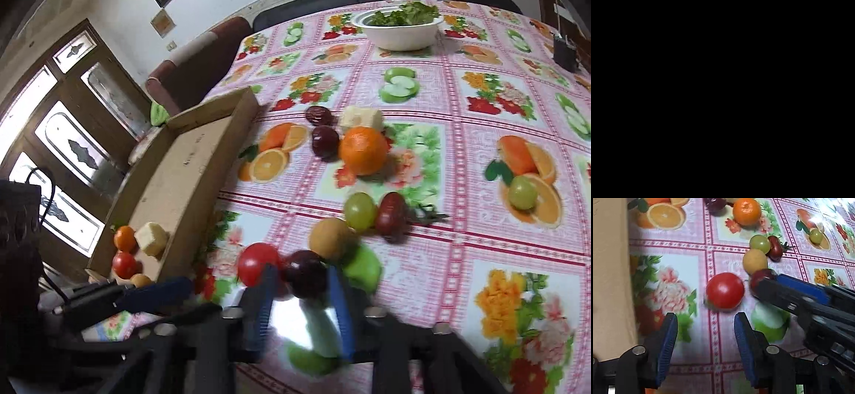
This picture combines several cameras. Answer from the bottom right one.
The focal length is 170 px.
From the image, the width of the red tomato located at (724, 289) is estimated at three centimetres.
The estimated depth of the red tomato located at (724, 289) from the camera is fourteen centimetres.
